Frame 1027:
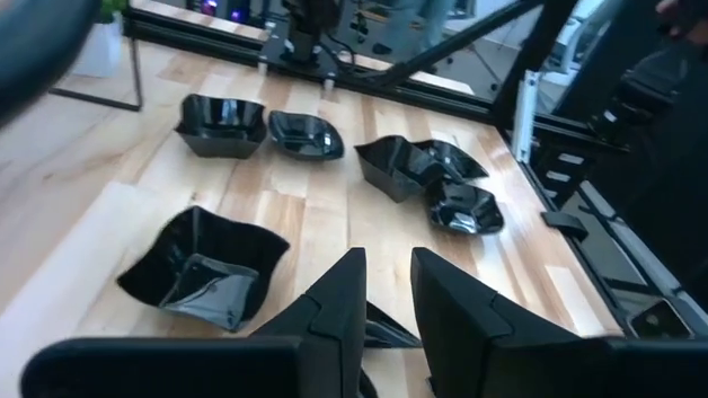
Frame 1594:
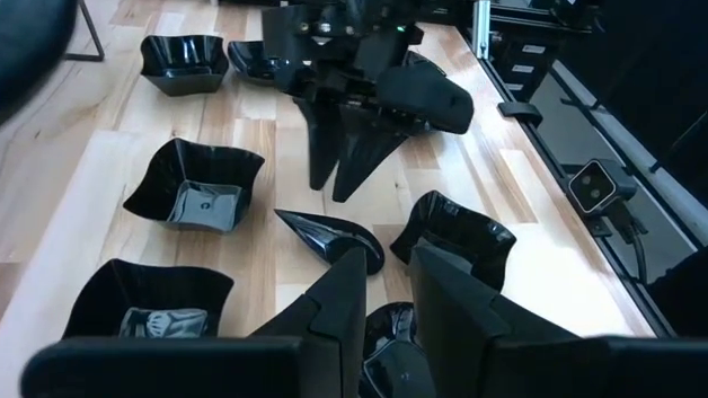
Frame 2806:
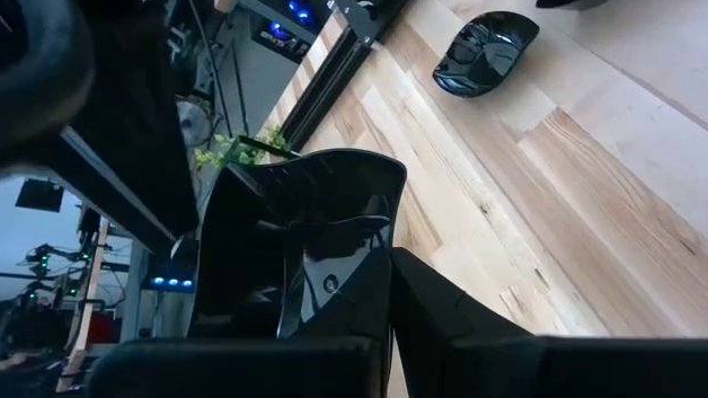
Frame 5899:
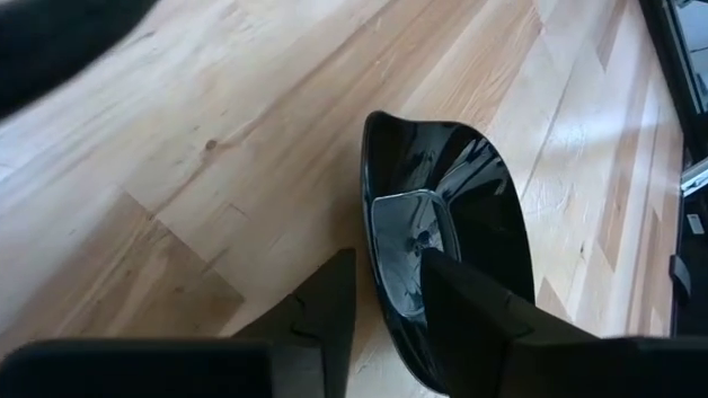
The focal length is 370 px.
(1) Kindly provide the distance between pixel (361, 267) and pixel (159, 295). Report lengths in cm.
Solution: A string stretched from pixel (361, 267) to pixel (159, 295) would measure 6.2 cm.
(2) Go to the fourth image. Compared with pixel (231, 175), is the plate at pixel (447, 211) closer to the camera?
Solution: No
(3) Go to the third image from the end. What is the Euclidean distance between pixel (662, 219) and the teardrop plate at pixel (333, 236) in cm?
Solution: The distance from pixel (662, 219) to the teardrop plate at pixel (333, 236) is 199.9 cm.
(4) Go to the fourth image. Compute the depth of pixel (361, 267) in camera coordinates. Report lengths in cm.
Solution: The camera is separated from pixel (361, 267) by 12.5 cm.
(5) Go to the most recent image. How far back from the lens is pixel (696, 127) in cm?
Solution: From the look of it, pixel (696, 127) is 50.3 cm from the camera.
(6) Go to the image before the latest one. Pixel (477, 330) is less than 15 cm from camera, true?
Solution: Yes
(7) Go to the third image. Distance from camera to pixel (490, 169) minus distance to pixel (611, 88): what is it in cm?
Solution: The camera's distance to pixel (490, 169) is greater than its distance to pixel (611, 88) by 6.7 cm.
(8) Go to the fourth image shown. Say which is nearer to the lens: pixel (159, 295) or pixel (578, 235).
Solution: For pixel (159, 295) versus pixel (578, 235), closer to the camera is pixel (159, 295).
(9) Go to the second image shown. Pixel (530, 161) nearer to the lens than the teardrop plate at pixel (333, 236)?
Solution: No
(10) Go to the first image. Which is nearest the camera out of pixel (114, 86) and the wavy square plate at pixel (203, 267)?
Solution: The nearer to the camera, of pixel (114, 86) and the wavy square plate at pixel (203, 267), is the wavy square plate at pixel (203, 267).
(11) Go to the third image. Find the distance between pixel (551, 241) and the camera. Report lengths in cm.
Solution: Pixel (551, 241) appears at a camera distance of 27.9 cm.
